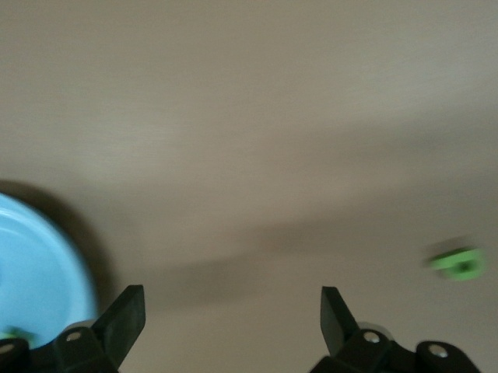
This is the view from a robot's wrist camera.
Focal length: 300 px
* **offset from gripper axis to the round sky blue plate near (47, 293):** left 16.6 cm, then down 3.6 cm
